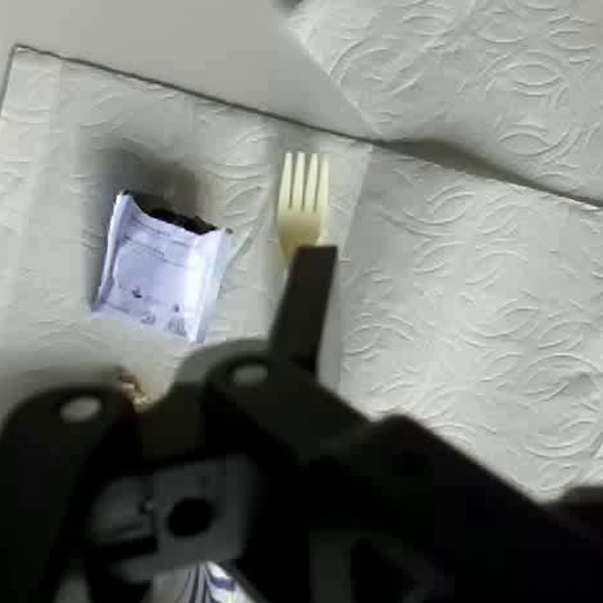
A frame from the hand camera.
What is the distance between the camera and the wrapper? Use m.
~0.469 metres.
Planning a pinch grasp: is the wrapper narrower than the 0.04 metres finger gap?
No.
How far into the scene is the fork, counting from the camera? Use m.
~0.484 metres.
